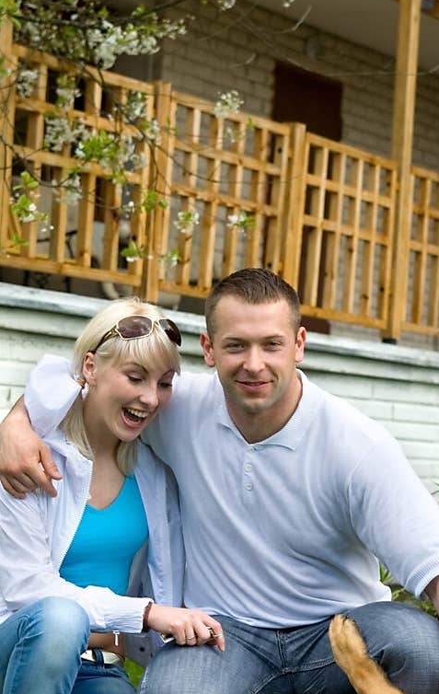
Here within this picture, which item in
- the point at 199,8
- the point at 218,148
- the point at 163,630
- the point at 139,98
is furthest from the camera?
the point at 199,8

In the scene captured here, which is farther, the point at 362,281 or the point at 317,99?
the point at 317,99

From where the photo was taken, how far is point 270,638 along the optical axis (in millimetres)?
4255

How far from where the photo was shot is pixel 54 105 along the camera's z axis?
24.6ft

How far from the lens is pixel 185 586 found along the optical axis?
4.40 m

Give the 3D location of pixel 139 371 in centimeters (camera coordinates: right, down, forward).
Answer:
(-23, 7, 419)

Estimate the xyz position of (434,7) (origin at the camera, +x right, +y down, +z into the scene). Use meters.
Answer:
(1.82, -2.86, 12.60)

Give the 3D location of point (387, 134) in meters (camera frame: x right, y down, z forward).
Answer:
(1.64, -2.07, 14.56)

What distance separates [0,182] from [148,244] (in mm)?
1054

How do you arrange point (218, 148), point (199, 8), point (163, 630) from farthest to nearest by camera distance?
point (199, 8) → point (218, 148) → point (163, 630)

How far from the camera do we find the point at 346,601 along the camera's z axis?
14.1ft

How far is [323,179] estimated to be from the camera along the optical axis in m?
9.16

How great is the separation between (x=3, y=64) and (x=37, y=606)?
3245 mm

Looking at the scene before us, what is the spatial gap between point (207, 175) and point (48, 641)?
623 cm

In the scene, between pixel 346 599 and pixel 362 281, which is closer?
pixel 346 599

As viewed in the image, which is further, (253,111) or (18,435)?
(253,111)

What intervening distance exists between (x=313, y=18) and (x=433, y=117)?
7.56ft

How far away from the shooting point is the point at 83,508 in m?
4.22

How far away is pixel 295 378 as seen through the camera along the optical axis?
4333 millimetres

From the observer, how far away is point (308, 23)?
13574mm

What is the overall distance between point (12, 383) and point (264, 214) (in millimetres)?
2419

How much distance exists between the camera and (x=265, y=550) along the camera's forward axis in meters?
4.24

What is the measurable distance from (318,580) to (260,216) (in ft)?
15.6
